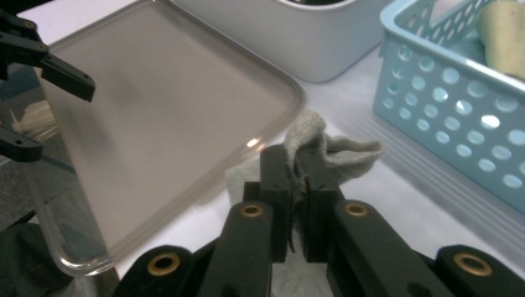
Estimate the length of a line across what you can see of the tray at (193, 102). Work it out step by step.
Actual size ≈ 23.4 cm
Opposite edges: (32, 188), (242, 48)
Size in the image = sqrt((242 - 32)^2 + (188 - 48)^2) = 252 px
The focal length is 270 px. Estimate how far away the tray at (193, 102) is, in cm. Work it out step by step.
Depth = focal length * actual size / size in the image = 270 * 23.4 / 252 = 25.1 cm
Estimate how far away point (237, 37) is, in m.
0.295
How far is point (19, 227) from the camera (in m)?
0.331
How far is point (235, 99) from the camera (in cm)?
25.6
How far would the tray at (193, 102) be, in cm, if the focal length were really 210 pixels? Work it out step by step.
Depth = focal length * actual size / size in the image = 210 * 23.4 / 252 = 19.5 cm
